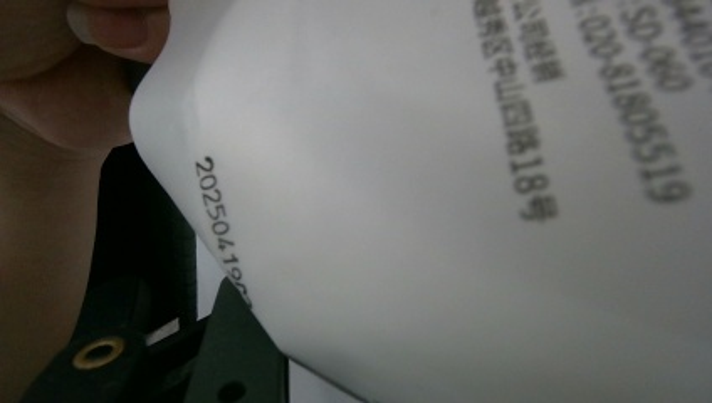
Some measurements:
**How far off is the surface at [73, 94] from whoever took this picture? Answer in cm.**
11.1 centimeters.

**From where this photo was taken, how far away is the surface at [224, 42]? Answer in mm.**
66 millimeters.

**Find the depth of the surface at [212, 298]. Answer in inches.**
11.2 inches.

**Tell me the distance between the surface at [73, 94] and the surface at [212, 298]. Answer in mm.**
205 millimeters.

